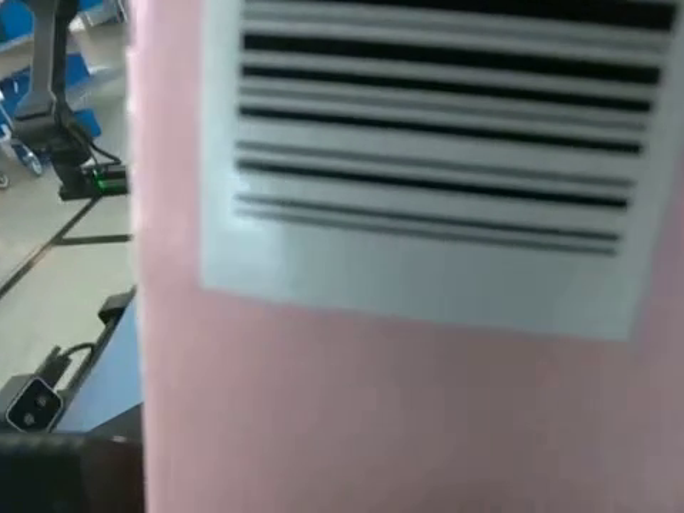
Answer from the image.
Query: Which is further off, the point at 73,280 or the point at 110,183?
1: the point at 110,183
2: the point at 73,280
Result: 2
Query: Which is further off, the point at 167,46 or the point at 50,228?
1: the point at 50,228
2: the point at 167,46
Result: 1
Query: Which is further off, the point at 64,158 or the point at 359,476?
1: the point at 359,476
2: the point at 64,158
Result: 2
